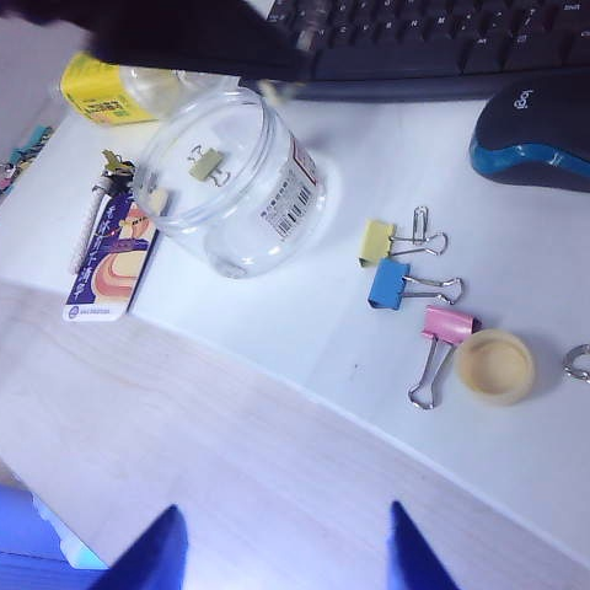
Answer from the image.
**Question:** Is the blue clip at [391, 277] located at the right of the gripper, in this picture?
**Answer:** Yes

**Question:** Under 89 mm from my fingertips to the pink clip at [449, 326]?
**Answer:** No

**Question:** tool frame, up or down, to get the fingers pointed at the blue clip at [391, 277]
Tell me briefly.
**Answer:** Move down.

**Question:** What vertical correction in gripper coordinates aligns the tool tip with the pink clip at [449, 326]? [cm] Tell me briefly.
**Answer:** Move 7.0 cm down.

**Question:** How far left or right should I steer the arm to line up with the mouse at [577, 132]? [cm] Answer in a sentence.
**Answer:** Measured left/right from the fingertips, the mouse at [577, 132] sits 11.1 cm right.

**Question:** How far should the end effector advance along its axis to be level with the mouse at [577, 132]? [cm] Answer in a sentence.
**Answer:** The axial distance from the jaws to the mouse at [577, 132] is 19.5 cm.

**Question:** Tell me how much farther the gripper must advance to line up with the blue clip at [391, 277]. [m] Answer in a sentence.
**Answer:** The approach depth from the fingertips to the blue clip at [391, 277] is about 0.194 m.

